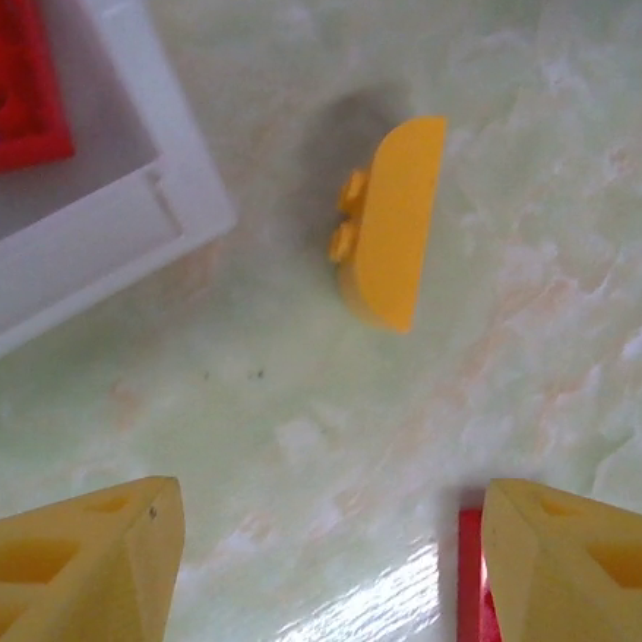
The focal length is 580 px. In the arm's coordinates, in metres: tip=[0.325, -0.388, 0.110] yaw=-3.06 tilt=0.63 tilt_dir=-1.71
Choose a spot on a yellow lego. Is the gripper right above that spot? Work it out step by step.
Yellow lego: at (388, 218)
Spot straight below the gripper: (288, 409)
Offset right in the picture: about 0.025 m
Offset up in the picture: about 0.056 m
Picture right, in the arm's axes = (cos(yaw), sin(yaw)) = (cos(-3.06), sin(-3.06)) = (-0.997, -0.082)
Picture up, in the arm's axes = (-sin(yaw), cos(yaw)) = (0.082, -0.997)
Move = offset right * picture right + offset up * picture up = 0.025 * (-0.997, -0.082) + 0.056 * (0.082, -0.997) = (-0.020, -0.058) m
Goal = tip + move = (0.325, -0.388) + (-0.020, -0.058) = (0.305, -0.446) m
Length of the move = sqrt((-0.020)^2 + (-0.058)^2) = 0.061 m
Lined up (within 0.02 m)? 0.061 >= 0.02, so no
